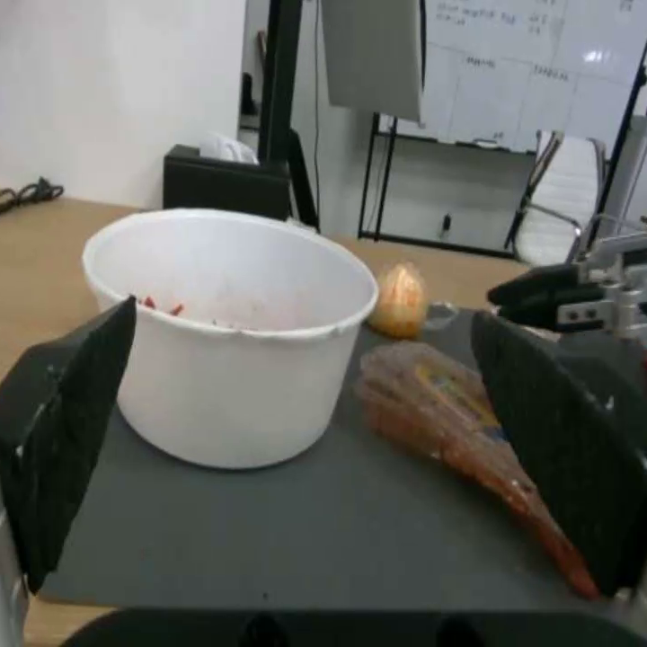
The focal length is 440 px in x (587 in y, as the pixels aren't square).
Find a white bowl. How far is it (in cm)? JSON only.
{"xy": [234, 358], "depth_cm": 26.4}
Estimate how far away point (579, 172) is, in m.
2.43
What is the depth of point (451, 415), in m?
0.33
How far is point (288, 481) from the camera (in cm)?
31.0
